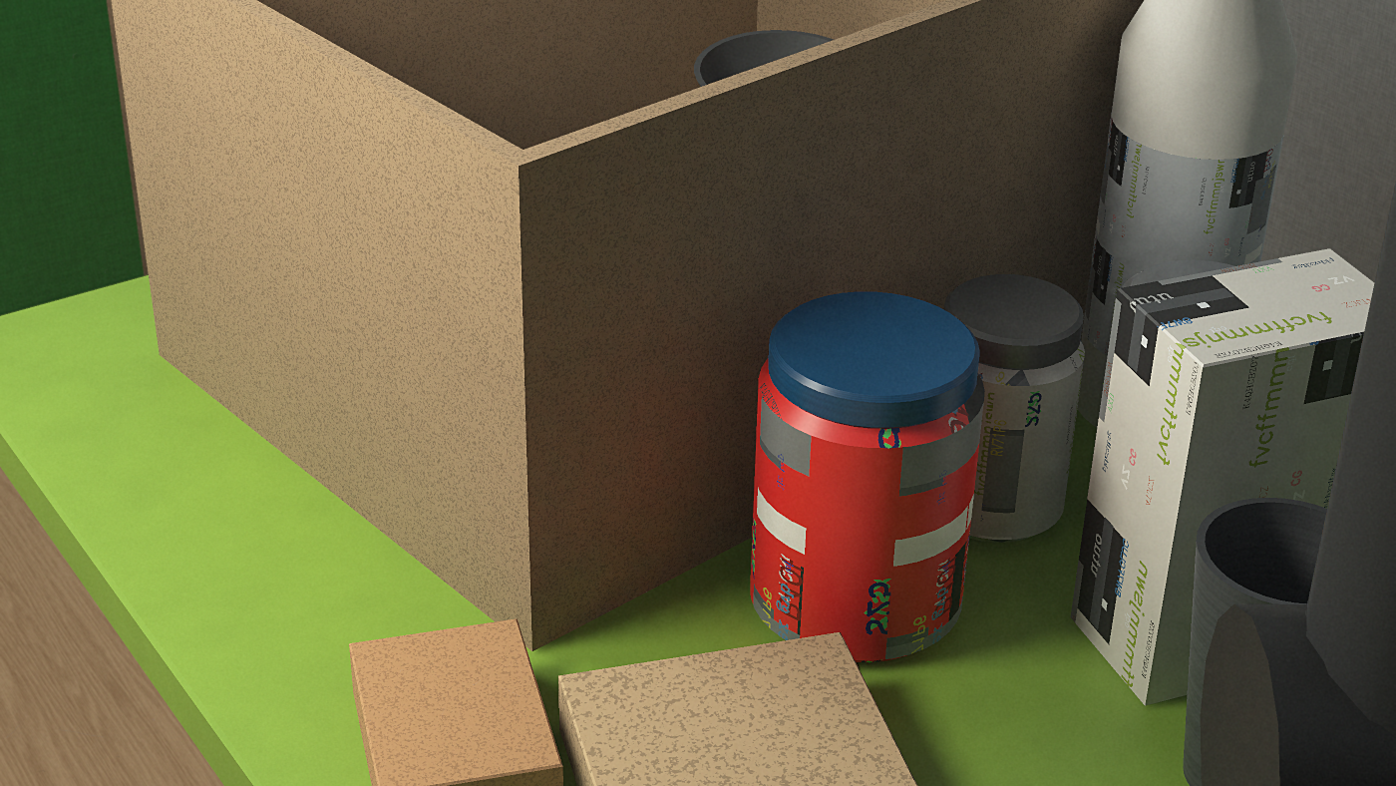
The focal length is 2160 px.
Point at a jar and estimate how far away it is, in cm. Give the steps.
Location: (866, 473)
Endpoints: (844, 639), (881, 292)
Size in the image = √((881 - 844)² + (639 - 292)²) = 349 px
Physical size ≈ 14.0 cm
Depth = focal length · physical size / size in the image = 2160 · 14.0 / 349 = 86.6 cm
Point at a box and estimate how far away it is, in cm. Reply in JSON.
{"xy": [1207, 437], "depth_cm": 79.2}
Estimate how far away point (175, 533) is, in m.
0.94
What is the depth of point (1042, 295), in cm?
92.2
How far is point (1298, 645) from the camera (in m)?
0.61
